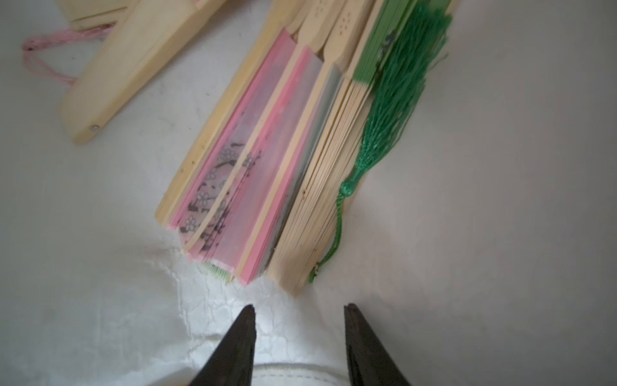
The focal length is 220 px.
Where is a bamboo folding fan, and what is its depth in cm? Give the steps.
Pixel: (311, 113)
Endpoints: (231, 81), (376, 162)
Size in pixels = sqrt((376 - 231)^2 + (162 - 81)^2) = 166 px
True size ≈ 8.0 cm
Distance from the camera = focal length * true size / size in pixels = 220 * 8.0 / 166 = 10.6 cm
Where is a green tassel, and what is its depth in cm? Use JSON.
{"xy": [401, 77], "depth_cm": 9.8}
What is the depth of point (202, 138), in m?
0.106
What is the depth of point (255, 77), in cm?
10.3
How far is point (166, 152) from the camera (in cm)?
12.5
